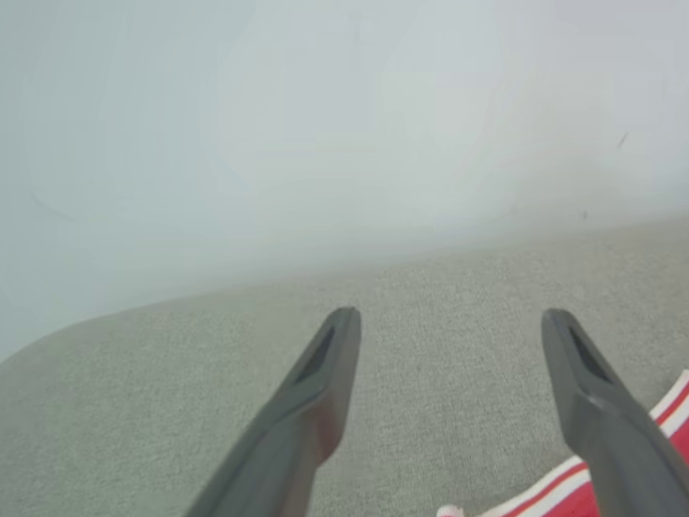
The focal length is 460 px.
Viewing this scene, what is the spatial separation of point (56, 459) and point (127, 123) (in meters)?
0.289

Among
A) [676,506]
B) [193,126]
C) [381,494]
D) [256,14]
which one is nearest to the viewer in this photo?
[676,506]

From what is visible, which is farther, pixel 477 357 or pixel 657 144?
pixel 657 144

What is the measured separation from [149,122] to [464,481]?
0.399 meters

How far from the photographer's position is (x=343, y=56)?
0.413 metres

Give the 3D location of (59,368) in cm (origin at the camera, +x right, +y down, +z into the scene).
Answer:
(-19.8, 7.8, 34.9)

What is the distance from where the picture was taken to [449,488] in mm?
198

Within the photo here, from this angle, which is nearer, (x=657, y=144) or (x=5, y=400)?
(x=5, y=400)

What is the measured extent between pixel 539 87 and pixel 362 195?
0.659ft

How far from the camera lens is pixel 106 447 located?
10.51 inches

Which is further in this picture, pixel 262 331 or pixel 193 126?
pixel 193 126

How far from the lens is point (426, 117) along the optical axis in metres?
0.438

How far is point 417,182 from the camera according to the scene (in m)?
0.470

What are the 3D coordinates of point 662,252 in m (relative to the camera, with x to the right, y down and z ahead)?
(0.264, -0.008, 0.338)

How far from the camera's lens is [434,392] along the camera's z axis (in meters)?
0.248

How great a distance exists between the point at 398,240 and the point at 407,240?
1.0 centimetres

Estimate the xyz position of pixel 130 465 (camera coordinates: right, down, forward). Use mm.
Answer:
(-113, 110, 252)

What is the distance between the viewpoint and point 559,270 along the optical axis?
0.336 m

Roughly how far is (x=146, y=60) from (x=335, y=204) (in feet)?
0.638

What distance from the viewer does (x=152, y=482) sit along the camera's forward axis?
238 millimetres

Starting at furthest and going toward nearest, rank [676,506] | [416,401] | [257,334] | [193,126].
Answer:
[193,126] → [257,334] → [416,401] → [676,506]

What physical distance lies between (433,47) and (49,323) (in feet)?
1.635

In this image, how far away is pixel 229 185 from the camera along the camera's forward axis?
1.552 feet
